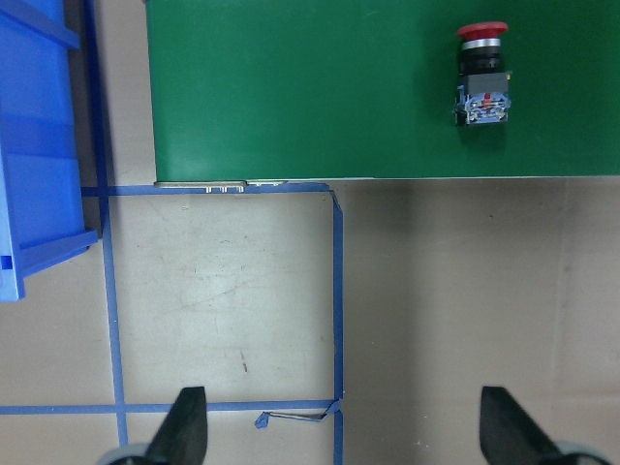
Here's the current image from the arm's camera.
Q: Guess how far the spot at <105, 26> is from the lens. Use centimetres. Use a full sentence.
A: The z-distance from the camera to the spot at <105, 26> is 43.3 cm.
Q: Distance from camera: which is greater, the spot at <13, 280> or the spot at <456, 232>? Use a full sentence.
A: Measured from the camera, the farther of the spot at <13, 280> and the spot at <456, 232> is the spot at <456, 232>.
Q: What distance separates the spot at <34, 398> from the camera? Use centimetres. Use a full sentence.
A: The spot at <34, 398> appears at a camera distance of 48.8 cm.
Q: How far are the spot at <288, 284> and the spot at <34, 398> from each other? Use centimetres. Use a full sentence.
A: A straight line from the spot at <288, 284> to the spot at <34, 398> would be 30.5 cm long.
